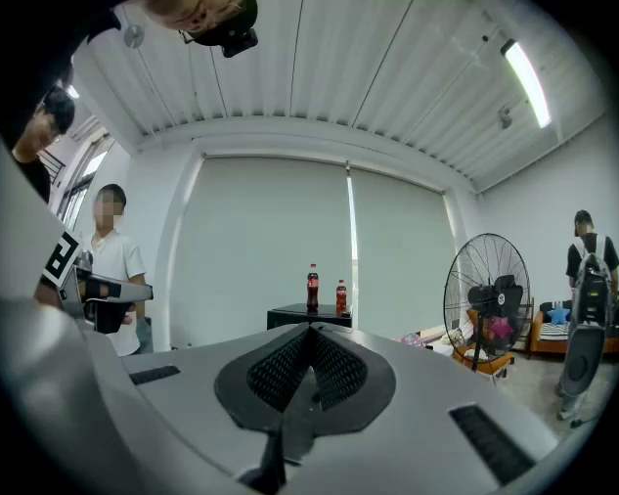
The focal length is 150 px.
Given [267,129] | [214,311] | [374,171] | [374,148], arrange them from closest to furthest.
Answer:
[214,311] → [267,129] → [374,148] → [374,171]

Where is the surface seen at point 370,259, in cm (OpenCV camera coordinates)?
(58.3, 11.7, 135.1)

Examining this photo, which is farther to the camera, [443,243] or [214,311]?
[443,243]

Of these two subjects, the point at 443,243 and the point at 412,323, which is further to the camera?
the point at 443,243

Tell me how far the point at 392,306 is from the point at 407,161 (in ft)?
5.825

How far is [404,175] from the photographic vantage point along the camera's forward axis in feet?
5.438

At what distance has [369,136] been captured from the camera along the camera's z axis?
1.420 m

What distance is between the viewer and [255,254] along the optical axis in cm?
121.1

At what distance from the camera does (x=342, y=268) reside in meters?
1.299

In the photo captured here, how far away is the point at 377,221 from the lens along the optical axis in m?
1.468

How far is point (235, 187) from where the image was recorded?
4.345 ft

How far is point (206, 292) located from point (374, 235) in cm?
164.5

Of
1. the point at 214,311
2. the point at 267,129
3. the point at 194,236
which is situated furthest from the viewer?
the point at 267,129

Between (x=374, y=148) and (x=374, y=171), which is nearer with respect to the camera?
(x=374, y=148)

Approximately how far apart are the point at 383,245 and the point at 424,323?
1.023 meters

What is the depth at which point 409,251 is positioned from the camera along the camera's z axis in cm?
144.3

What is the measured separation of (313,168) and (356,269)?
3.792 ft

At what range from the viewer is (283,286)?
3.899 ft

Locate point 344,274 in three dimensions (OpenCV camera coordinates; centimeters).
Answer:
(31.7, 24.2, 129.0)

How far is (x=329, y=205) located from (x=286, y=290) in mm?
893

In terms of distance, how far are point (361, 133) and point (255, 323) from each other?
222.1 centimetres

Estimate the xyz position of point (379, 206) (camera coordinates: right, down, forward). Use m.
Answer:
(0.785, -0.456, 1.521)

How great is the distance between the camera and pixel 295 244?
4.218ft
